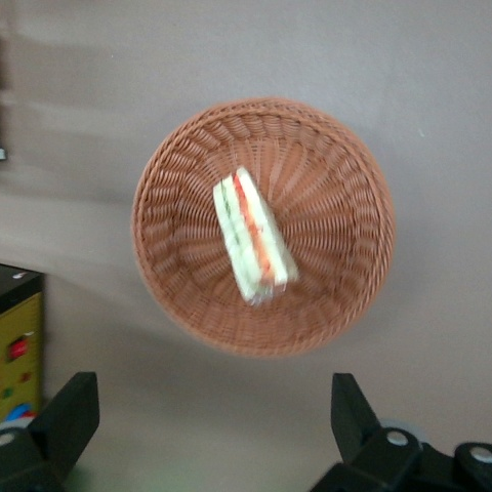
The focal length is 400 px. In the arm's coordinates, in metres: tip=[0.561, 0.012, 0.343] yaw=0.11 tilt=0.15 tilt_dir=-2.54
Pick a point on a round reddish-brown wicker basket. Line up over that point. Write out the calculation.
Round reddish-brown wicker basket: pixel (321, 181)
Where the gripper would land: (265, 249)
Offset right in the picture ≈ 0.058 m
Offset up in the picture ≈ 0.059 m
Picture right, in the arm's axes = (cos(yaw), sin(yaw)) = (cos(0.11), sin(0.11)) = (0.994, 0.110)
Picture up, in the arm's axes = (-sin(yaw), cos(yaw)) = (-0.110, 0.994)
Move = offset right × picture right + offset up × picture up = 0.058 × (0.994, 0.110) + 0.059 × (-0.110, 0.994) = (0.051, 0.065) m
New position = tip + move = (0.561, 0.012) + (0.051, 0.065) = (0.612, 0.077) m
Distance to move = √(0.051² + 0.065²) = 0.083 m
Already lined up (within 0.02 m)? 0.083 ≥ 0.02, so no
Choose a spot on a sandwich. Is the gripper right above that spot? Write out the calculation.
Sandwich: pixel (263, 267)
Where the gripper would land: (265, 249)
Offset right in the picture ≈ -0.001 m
Offset up in the picture ≈ -0.015 m
Picture right, in the arm's axes = (cos(yaw), sin(yaw)) = (cos(0.11), sin(0.11)) = (0.994, 0.110)
Picture up, in the arm's axes = (-sin(yaw), cos(yaw)) = (-0.110, 0.994)
Move = offset right × picture right + offset up × picture up = -0.001 × (0.994, 0.110) + (-0.015) × (-0.110, 0.994) = (0.001, -0.015) m
New position = tip + move = (0.561, 0.012) + (0.001, -0.015) = (0.562, -0.003) m
Distance to move = √(0.001² + (-0.015)²) = 0.015 m
Lined up (within 0.02 m)? 0.015 < 0.02, so yes
